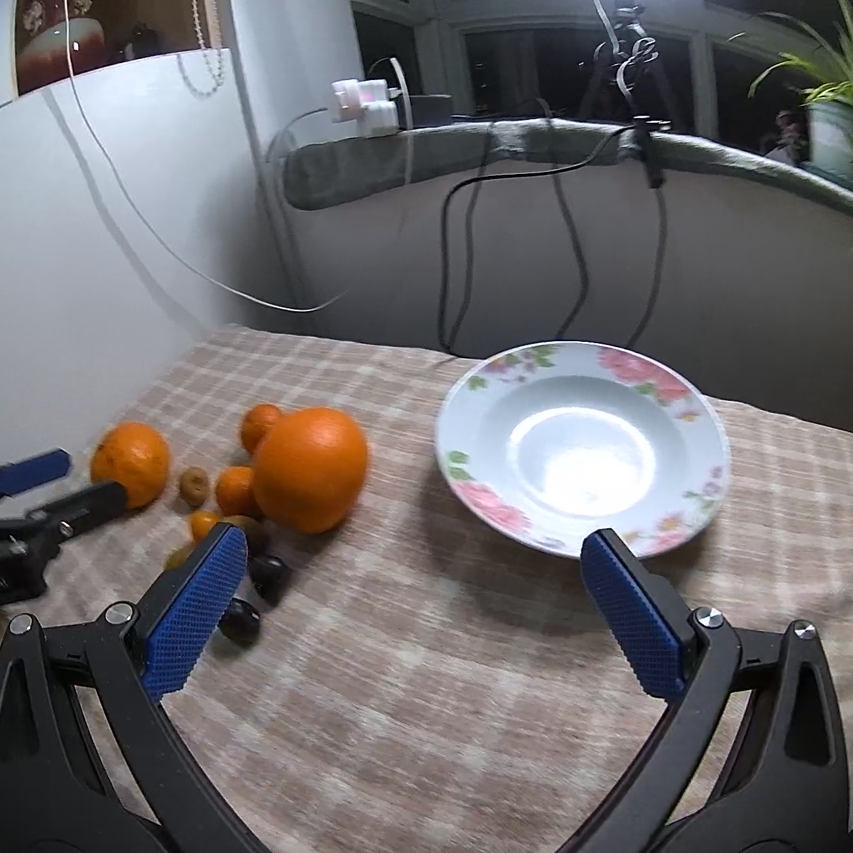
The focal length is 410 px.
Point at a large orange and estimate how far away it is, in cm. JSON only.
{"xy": [310, 463], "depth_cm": 20.0}
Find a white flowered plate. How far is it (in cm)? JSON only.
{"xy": [558, 442], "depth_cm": 24.6}
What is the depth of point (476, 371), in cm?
27.1
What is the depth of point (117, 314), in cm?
35.1
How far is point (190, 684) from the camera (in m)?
0.154
